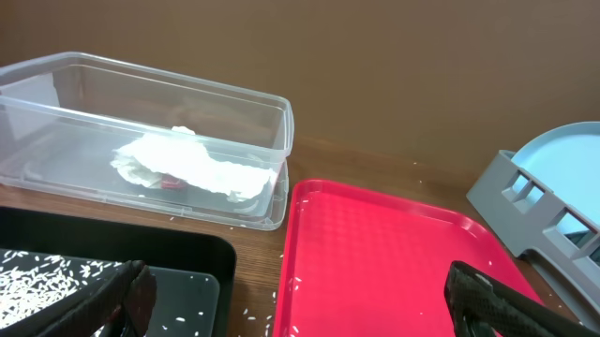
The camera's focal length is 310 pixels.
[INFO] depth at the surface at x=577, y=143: 457 mm.
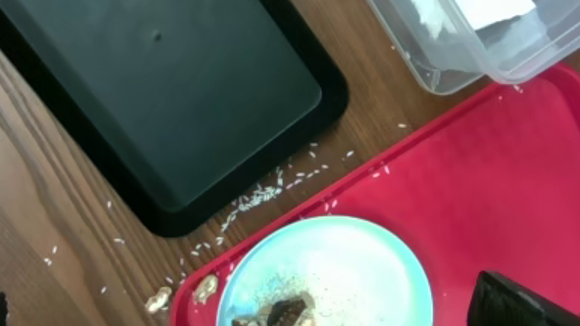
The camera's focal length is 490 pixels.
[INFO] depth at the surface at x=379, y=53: 414 mm.
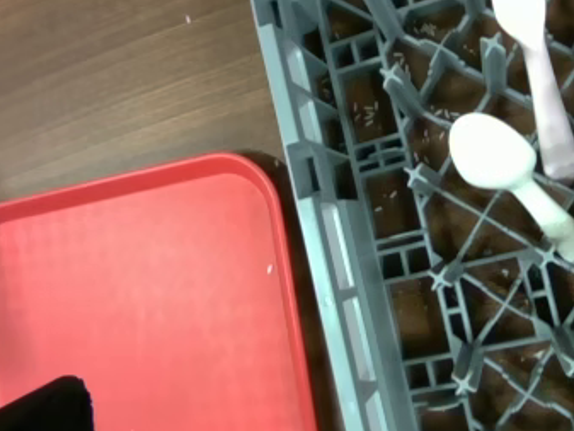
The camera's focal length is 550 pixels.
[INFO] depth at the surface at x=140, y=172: 422 mm.
